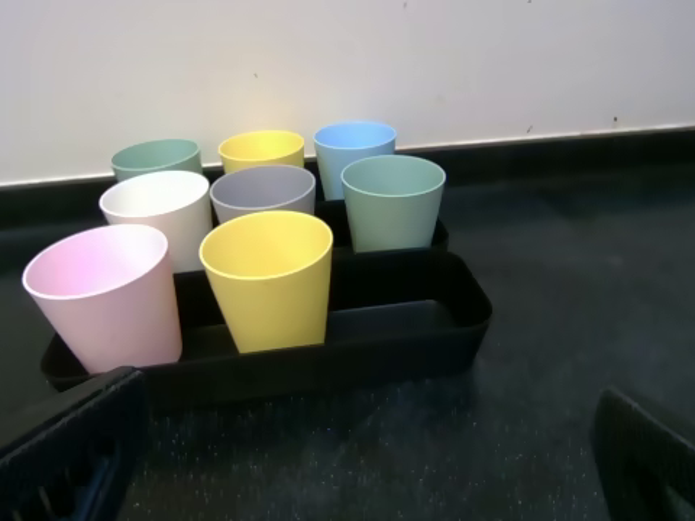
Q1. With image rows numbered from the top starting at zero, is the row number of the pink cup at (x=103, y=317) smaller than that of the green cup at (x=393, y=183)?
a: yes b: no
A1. b

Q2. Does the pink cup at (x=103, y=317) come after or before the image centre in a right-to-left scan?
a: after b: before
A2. a

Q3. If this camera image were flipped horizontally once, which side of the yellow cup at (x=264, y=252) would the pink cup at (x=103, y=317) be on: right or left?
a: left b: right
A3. b

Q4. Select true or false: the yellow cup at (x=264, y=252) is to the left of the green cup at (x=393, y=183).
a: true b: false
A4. a

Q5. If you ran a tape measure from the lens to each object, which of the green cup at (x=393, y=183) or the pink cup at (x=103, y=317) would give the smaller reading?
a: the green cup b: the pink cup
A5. b

